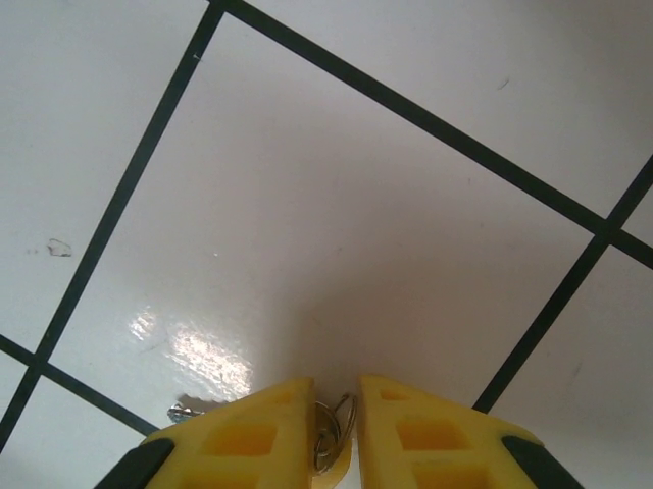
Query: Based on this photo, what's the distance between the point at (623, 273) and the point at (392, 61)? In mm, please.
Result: 70 mm or so.
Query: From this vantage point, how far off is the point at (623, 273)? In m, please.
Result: I'd estimate 0.090 m.
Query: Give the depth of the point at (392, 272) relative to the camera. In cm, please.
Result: 9.3 cm, roughly.
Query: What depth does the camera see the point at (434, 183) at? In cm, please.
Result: Close to 9.0 cm.
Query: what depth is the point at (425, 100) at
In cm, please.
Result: The point at (425, 100) sits about 8.8 cm away.
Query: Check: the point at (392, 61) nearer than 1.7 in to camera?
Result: No
